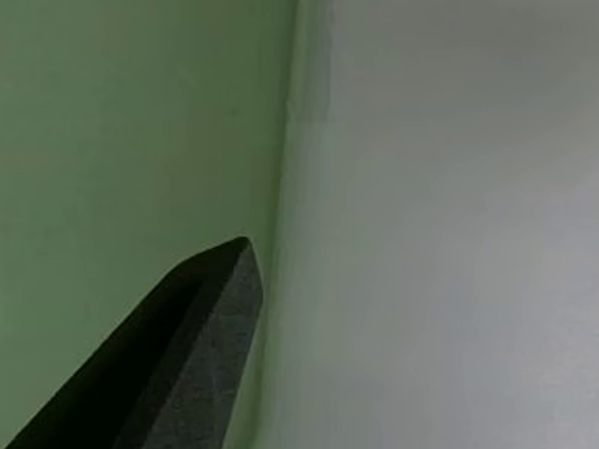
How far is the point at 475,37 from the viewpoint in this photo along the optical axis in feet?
0.851

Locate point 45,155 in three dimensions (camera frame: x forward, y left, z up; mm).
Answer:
(283, 62, 17)

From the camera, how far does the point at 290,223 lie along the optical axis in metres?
0.272

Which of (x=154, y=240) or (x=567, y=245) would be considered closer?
(x=567, y=245)

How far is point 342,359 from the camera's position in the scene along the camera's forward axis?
0.272 meters

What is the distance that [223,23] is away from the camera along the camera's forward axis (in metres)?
0.272

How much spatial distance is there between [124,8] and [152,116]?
0.027m

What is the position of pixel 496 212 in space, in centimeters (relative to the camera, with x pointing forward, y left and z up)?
(26.1, -5.1, 0.3)

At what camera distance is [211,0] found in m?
0.272

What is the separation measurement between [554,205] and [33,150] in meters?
0.134

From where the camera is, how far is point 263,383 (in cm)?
27.7

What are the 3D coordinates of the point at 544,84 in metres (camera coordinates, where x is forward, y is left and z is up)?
(0.257, -0.063, 0.037)

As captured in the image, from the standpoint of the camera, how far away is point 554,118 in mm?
256

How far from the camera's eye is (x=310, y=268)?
272 mm

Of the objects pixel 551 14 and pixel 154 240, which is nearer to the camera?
pixel 551 14

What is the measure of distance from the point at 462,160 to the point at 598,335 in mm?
59

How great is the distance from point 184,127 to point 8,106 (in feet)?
0.146

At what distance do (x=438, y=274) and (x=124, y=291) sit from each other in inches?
3.23

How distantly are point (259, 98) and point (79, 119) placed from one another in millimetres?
46

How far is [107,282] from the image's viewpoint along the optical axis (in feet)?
0.926
